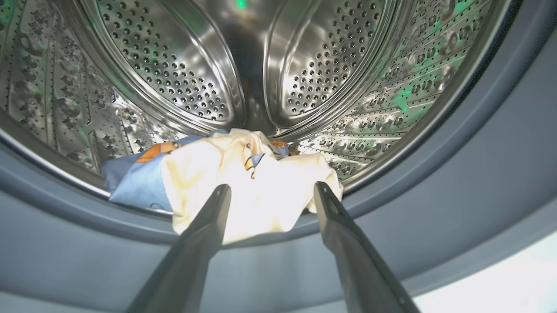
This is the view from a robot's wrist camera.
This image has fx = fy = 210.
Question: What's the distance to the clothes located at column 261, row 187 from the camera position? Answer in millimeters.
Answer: 150

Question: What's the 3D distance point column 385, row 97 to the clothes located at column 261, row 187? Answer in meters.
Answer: 0.283

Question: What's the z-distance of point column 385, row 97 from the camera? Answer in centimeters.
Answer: 33.4

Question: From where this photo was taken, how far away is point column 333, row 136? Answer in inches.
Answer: 15.2

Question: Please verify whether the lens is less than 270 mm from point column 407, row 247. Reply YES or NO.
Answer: YES

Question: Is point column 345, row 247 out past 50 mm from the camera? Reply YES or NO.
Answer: YES

